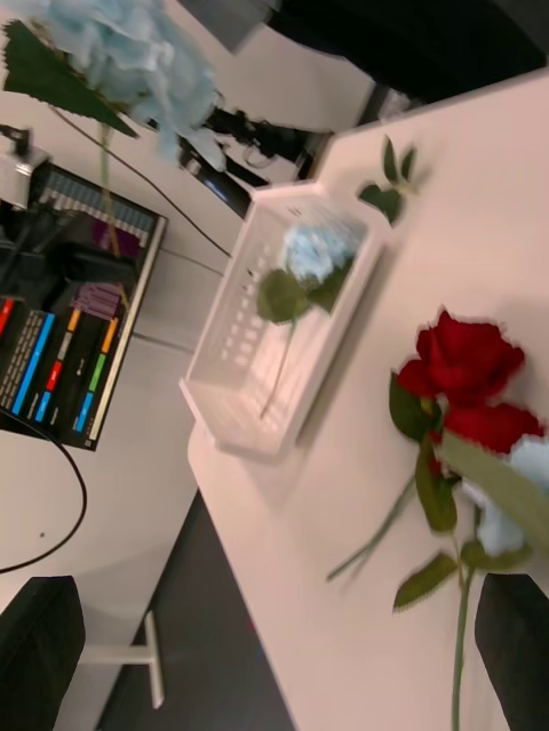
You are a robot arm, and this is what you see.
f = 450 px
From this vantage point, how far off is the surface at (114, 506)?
Approx. 260.5 cm
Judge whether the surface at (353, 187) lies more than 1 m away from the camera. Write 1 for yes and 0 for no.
0
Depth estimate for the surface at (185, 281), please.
Approx. 227.6 cm
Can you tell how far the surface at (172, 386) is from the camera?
Approx. 244.0 cm
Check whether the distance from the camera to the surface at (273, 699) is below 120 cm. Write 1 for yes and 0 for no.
0
